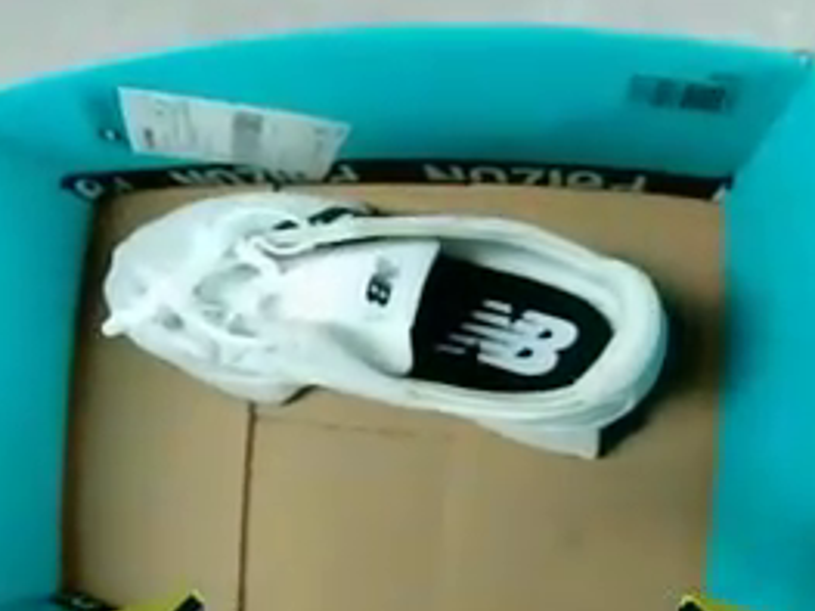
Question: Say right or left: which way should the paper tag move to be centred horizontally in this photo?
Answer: right

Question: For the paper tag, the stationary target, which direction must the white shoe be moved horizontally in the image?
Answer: left

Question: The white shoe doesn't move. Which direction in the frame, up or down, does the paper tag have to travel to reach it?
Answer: down

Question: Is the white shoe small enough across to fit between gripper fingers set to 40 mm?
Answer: no

